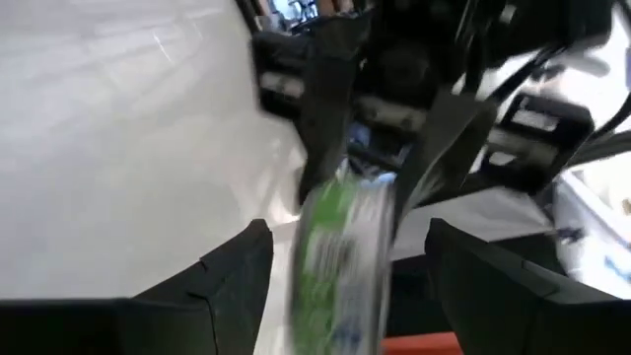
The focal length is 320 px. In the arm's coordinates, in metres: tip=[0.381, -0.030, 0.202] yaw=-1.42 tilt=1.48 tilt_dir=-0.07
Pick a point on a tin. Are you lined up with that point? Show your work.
Tin: pixel (339, 261)
Going straight down, the gripper lands at: (347, 235)
Error right in the picture ≈ 0.005 m (measured parallel to the ground, though from here the point appears left of the landing spot)
Error up in the picture ≈ -0.006 m
Picture right, in the arm's axes = (cos(yaw), sin(yaw)) = (cos(-1.42), sin(-1.42)) = (0.150, -0.989)
Picture up, in the arm's axes = (-sin(yaw), cos(yaw)) = (0.989, 0.150)
Move = error right · picture right + error up · picture up = 0.005 · (0.150, -0.989) + (-0.006) · (0.989, 0.150) = (-0.005, -0.006) m
Target = tip + move = (0.381, -0.030) + (-0.005, -0.006) = (0.376, -0.036) m
Distance to move = √((-0.005)² + (-0.006)²) = 0.008 m
Lined up (within 0.02 m)? 0.008 < 0.02, so yes
